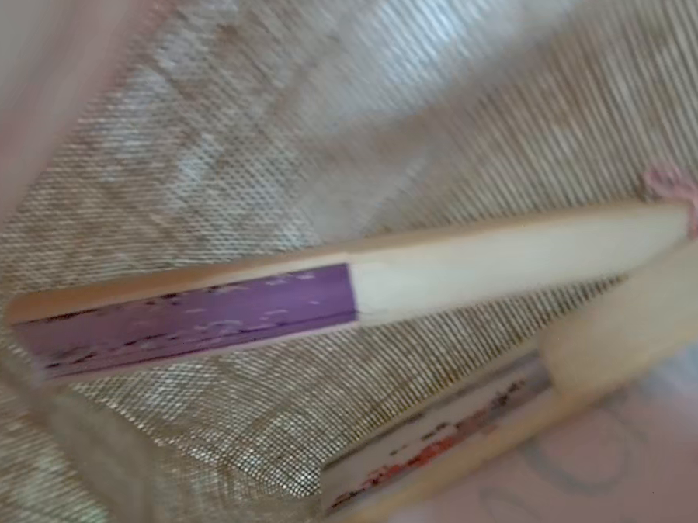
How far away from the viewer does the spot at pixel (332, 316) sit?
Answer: About 163 mm
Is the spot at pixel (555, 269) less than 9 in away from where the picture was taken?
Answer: Yes
